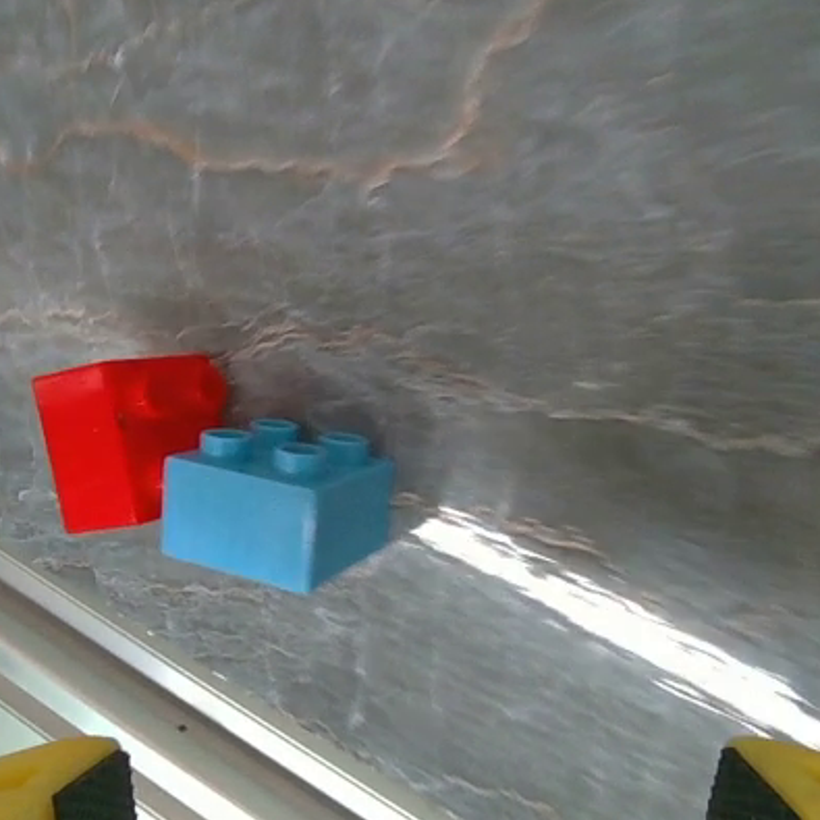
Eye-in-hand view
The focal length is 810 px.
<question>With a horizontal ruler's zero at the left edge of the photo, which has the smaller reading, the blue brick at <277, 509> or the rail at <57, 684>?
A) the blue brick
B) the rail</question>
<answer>B</answer>
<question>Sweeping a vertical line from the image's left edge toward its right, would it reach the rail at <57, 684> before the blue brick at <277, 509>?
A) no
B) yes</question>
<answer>B</answer>
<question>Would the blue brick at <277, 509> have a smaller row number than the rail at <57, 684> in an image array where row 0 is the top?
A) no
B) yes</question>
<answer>B</answer>
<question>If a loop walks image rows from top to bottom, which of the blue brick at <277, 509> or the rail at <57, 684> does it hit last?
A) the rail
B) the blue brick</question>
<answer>A</answer>
